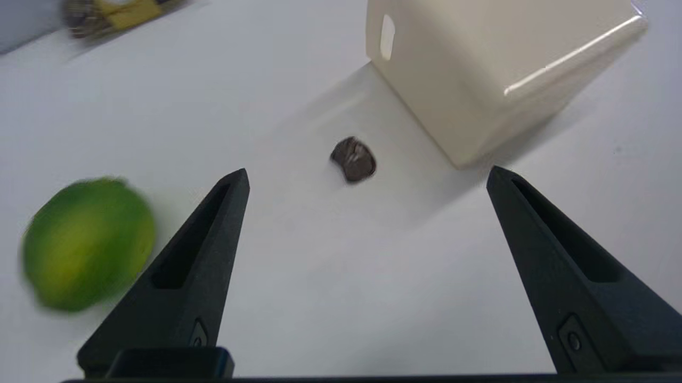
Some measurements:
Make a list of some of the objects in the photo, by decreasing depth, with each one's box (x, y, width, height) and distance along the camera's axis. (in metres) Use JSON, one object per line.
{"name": "small dark brown stone", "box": [331, 137, 45, 46], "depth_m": 0.257}
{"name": "cream plastic box", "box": [366, 0, 281, 168], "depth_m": 0.185}

